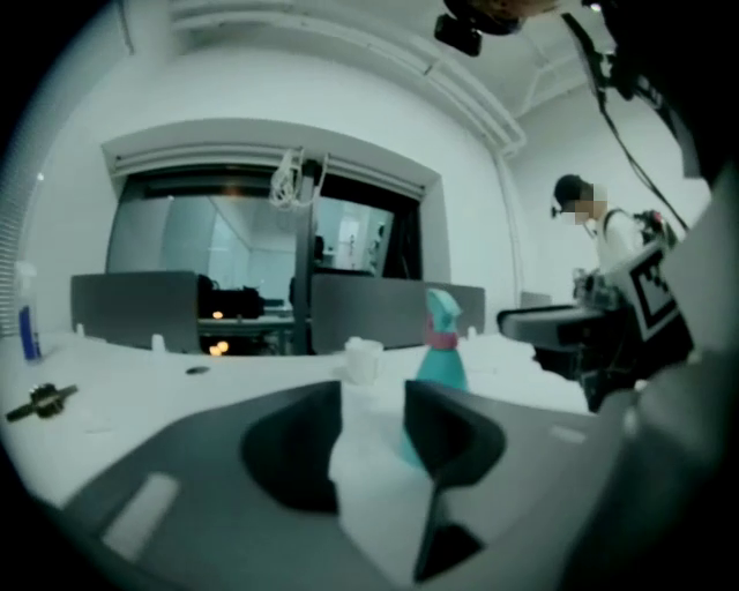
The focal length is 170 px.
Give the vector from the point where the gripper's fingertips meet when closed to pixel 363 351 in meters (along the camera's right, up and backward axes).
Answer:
(-0.027, -0.054, -0.221)

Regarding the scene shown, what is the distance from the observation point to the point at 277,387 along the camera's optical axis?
300mm

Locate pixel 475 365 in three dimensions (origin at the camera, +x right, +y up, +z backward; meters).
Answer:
(0.280, -0.189, -0.420)

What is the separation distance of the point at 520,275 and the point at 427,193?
3.856 feet

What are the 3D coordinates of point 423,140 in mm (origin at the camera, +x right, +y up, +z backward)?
(338, 1054, -915)

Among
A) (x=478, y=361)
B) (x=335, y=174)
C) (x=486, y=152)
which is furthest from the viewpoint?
(x=486, y=152)

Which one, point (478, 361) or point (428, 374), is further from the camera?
point (478, 361)

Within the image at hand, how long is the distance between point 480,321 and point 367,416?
74.0cm

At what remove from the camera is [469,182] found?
1.114 metres

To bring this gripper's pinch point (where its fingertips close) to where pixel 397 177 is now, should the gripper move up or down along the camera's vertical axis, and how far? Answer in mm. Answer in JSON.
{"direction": "up", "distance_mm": 822}

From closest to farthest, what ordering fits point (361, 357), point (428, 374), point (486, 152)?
point (428, 374) < point (361, 357) < point (486, 152)

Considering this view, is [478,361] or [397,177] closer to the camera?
[478,361]

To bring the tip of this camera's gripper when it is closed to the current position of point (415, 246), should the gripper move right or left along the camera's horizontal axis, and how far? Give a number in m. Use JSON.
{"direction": "right", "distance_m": 0.284}

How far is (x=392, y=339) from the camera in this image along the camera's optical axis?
57.5 centimetres

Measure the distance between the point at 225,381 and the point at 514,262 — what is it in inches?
81.76

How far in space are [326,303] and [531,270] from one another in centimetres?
203.1

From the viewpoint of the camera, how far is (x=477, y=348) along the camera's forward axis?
57.3cm

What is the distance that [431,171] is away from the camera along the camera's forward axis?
0.922 metres

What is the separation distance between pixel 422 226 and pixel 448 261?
0.356 metres

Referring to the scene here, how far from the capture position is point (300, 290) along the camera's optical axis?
805 mm

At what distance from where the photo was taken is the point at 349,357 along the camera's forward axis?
0.342 metres

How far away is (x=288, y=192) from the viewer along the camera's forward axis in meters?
0.715

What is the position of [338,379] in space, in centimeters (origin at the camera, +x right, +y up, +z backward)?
(-7.5, -18.4, -36.2)

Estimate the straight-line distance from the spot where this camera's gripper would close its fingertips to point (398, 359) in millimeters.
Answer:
413

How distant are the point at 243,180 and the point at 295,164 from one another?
0.465m

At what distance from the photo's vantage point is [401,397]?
28.8 cm

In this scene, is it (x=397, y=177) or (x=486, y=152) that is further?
(x=486, y=152)
